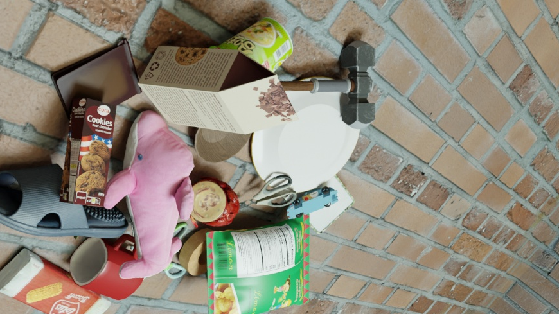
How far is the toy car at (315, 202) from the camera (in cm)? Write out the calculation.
Edges: (286, 210), (337, 195)
Physical size ≈ 10.5 cm
Apparent size = √((337 - 286)² + (210 - 195)²) = 53 px
Focal length ≈ 590 px
Depth = focal length × physical size / apparent size = 590 × 10.5 / 53 = 116.9 cm
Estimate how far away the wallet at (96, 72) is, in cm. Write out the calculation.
Edges: (60, 101), (134, 64)
Physical size ≈ 11.5 cm
Apparent size = √((134 - 60)² + (101 - 64)²) = 83 px
Depth = focal length × physical size / apparent size = 590 × 11.5 / 83 = 81.7 cm
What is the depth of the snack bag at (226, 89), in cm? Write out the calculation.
Edges: (138, 83), (292, 105)
Physical size ≈ 21.5 cm
Apparent size = √((292 - 138)² + (105 - 83)²) = 156 px
Depth = focal length × physical size / apparent size = 590 × 21.5 / 156 = 81.3 cm
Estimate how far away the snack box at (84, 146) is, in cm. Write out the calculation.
Edges: (95, 100), (81, 205)
Physical size ≈ 14.5 cm
Apparent size = √((95 - 81)² + (205 - 100)²) = 106 px
Depth = focal length × physical size / apparent size = 590 × 14.5 / 106 = 80.7 cm
